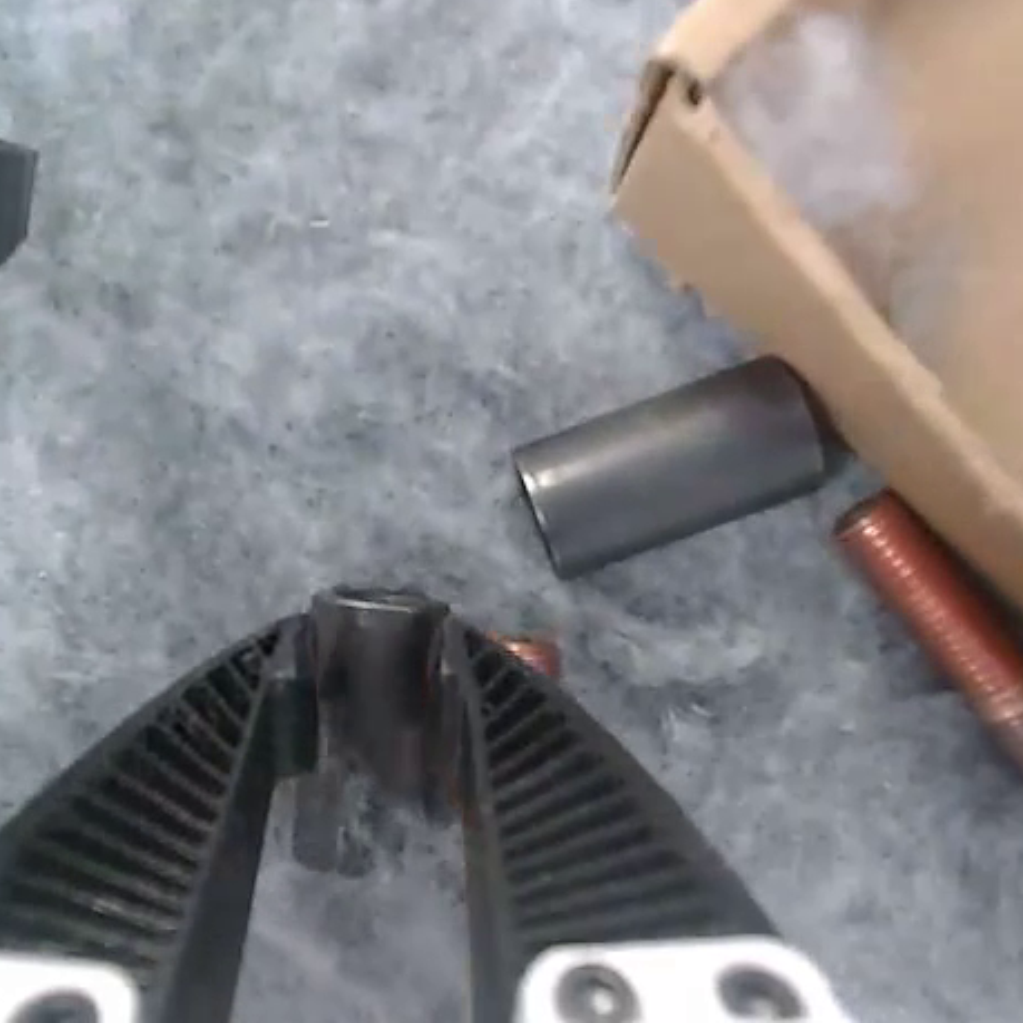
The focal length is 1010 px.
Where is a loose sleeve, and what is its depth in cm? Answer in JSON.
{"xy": [678, 466], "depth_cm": 12.5}
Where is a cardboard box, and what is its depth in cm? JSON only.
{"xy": [725, 208], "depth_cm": 10.5}
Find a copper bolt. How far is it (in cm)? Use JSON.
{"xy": [981, 671], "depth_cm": 12.5}
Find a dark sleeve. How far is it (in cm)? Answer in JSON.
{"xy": [380, 676], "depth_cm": 12.1}
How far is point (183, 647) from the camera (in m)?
0.15
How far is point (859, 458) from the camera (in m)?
0.13
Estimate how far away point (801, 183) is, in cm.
13.6
